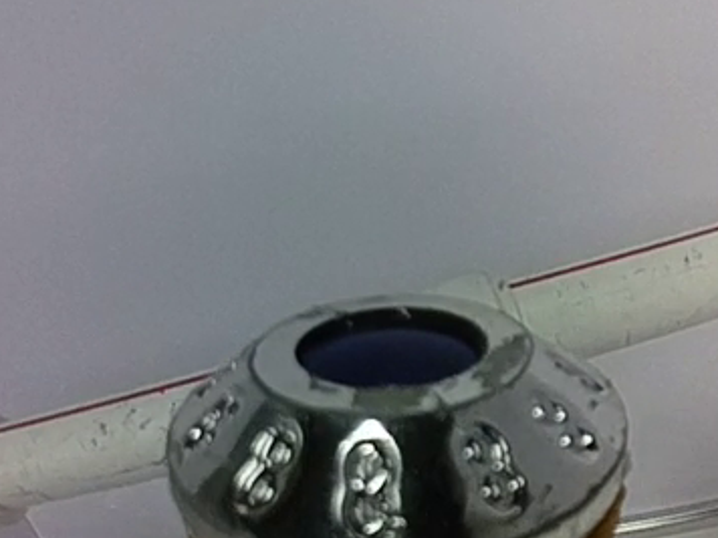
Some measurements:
range to the surface at (497, 29): 18 in
straight-line distance the surface at (628, 196) to the surface at (218, 81): 12 in
nearer of the surface at (23, 383) and the surface at (257, 297): the surface at (257, 297)
the surface at (218, 81) z-depth: 20 in
